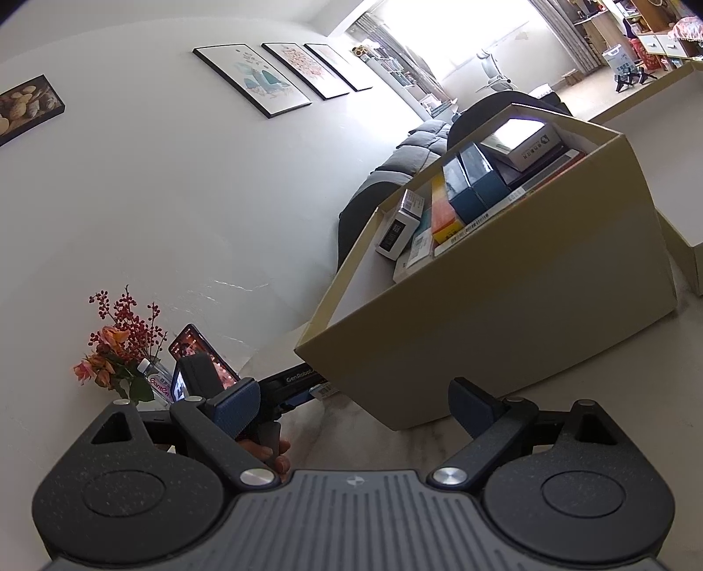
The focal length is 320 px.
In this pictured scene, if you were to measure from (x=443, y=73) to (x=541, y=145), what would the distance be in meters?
4.592

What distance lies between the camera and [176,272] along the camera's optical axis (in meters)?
0.904

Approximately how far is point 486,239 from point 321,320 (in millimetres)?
159

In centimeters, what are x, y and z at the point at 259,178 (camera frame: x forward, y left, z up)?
(128.6, 40.9, 52.9)

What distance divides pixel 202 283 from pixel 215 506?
40.09 inches

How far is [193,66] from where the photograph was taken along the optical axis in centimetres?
125.3

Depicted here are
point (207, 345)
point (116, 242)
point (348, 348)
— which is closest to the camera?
point (348, 348)

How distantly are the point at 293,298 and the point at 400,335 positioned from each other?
1009mm

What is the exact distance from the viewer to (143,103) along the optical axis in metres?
0.983

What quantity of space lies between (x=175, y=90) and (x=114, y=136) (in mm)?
454

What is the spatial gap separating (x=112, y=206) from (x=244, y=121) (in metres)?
0.826

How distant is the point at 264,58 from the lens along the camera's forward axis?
5.635ft

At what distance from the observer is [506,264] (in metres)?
0.156

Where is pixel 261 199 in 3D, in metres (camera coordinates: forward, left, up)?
(1.253, 0.380, 0.422)

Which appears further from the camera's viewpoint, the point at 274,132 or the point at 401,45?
the point at 401,45

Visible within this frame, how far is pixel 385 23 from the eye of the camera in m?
3.240

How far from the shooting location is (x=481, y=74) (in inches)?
132.44

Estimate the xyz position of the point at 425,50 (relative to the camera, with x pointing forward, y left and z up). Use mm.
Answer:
(3401, -938, 3406)

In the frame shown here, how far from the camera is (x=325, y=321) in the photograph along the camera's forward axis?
273 millimetres

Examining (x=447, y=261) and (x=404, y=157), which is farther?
(x=404, y=157)

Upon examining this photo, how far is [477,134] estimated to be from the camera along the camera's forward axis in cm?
35.8

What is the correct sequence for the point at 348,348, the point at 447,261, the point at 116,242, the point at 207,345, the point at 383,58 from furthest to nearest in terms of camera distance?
1. the point at 383,58
2. the point at 116,242
3. the point at 207,345
4. the point at 348,348
5. the point at 447,261

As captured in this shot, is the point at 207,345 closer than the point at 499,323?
No
